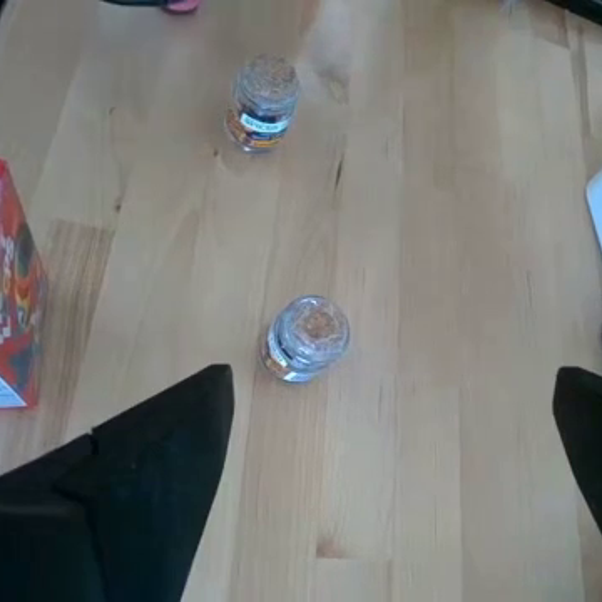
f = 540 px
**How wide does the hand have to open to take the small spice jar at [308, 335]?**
3.8 centimeters

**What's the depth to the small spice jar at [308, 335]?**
28.6 centimeters

